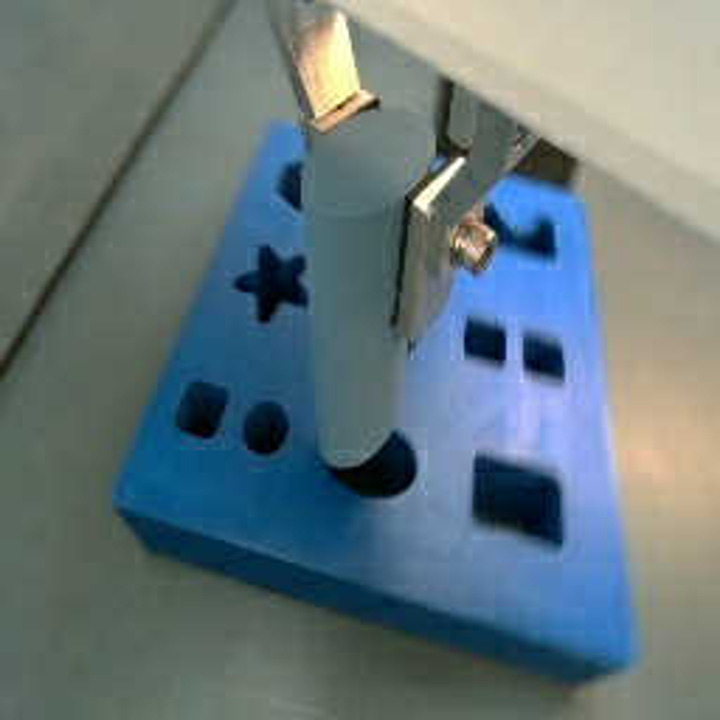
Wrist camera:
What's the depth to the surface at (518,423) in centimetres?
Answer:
around 22 cm
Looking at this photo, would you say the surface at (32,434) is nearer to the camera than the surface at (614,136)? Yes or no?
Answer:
no
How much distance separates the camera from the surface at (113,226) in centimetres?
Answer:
around 34 cm
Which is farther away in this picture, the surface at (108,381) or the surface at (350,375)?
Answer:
the surface at (108,381)
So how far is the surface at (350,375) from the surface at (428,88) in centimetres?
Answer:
around 38 cm
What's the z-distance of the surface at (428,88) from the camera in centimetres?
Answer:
around 44 cm
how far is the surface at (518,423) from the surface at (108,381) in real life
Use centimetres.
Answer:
around 24 cm
